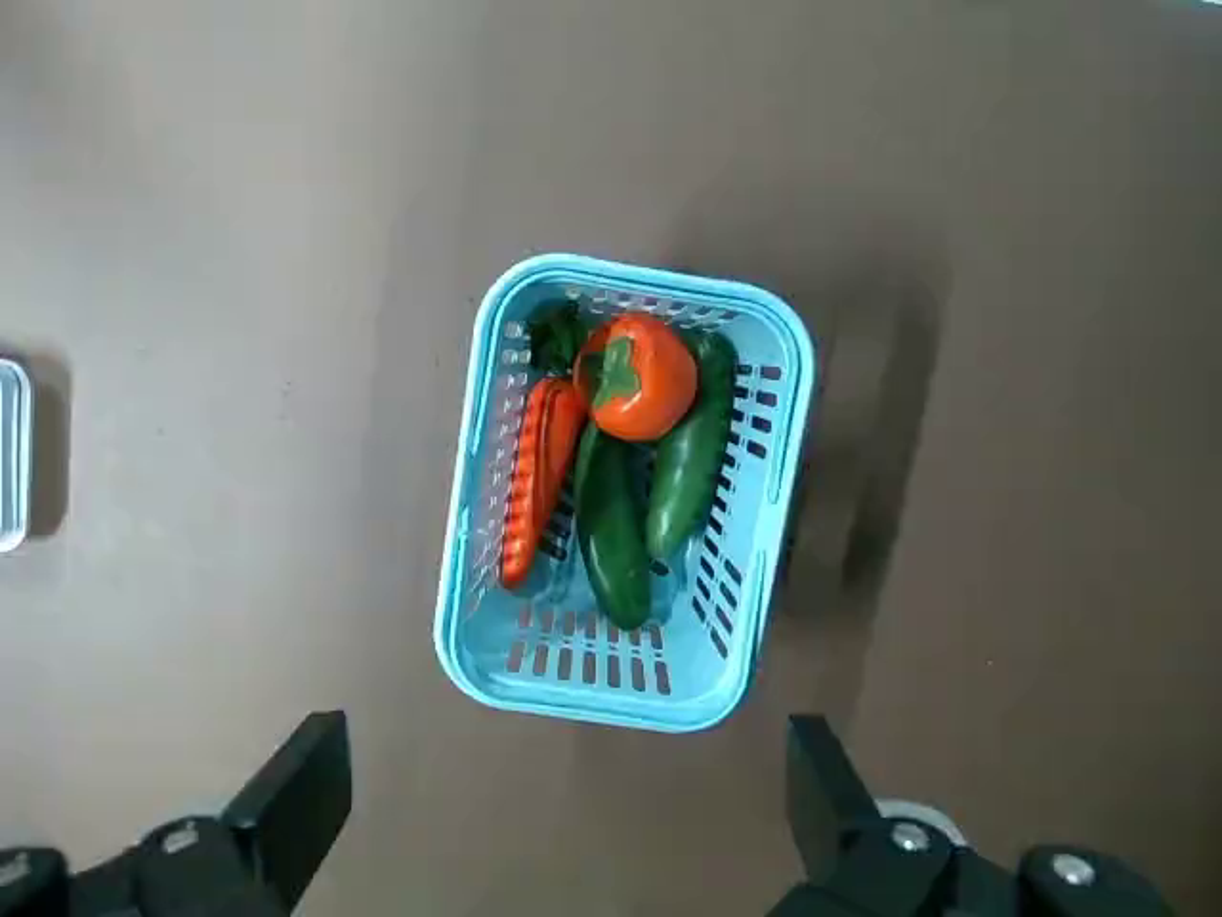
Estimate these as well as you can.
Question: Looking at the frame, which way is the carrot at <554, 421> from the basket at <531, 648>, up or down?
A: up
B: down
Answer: A

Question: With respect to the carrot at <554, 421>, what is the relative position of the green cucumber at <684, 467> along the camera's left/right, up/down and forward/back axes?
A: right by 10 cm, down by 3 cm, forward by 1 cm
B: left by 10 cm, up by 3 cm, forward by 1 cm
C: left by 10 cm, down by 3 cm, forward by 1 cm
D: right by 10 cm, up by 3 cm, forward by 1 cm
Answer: A

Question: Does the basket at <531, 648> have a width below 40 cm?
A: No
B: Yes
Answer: B

